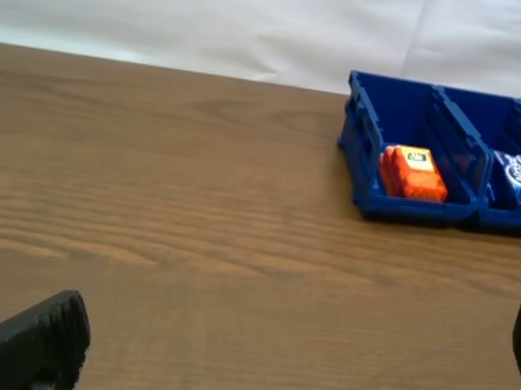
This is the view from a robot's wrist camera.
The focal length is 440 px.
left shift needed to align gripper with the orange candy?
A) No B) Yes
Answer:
A) No
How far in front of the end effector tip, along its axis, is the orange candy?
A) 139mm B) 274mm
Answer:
B) 274mm
